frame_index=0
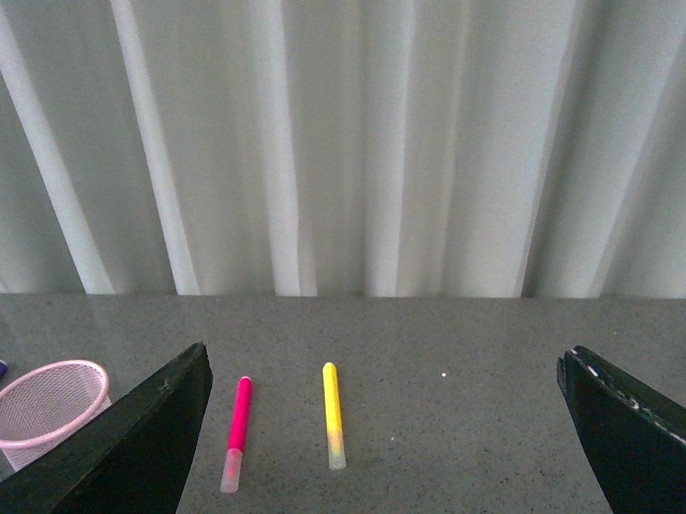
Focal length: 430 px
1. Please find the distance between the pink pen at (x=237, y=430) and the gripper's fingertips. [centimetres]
36.6 cm.
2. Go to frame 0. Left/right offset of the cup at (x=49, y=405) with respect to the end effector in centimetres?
27.8 cm to the left.
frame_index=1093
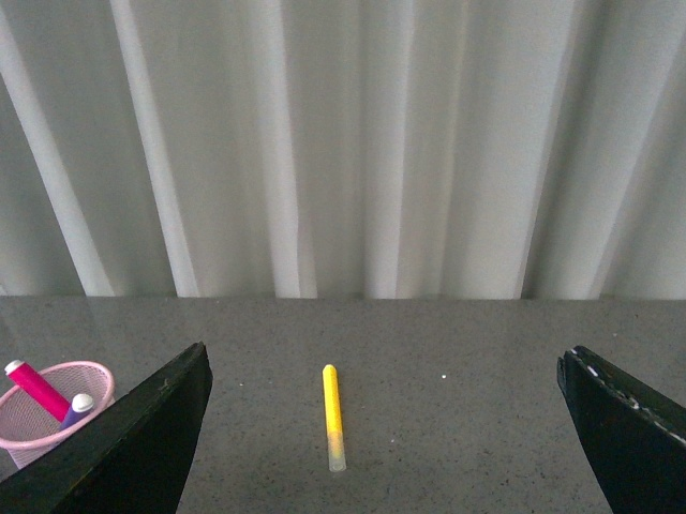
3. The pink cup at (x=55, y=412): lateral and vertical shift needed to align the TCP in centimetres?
26.4 cm to the left / 23.3 cm down.
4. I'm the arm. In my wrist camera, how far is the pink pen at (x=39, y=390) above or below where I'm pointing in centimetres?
21.1 cm down.
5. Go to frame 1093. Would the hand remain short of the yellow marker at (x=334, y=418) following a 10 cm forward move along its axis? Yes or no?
Yes.
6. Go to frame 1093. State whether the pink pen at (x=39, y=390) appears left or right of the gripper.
Left.
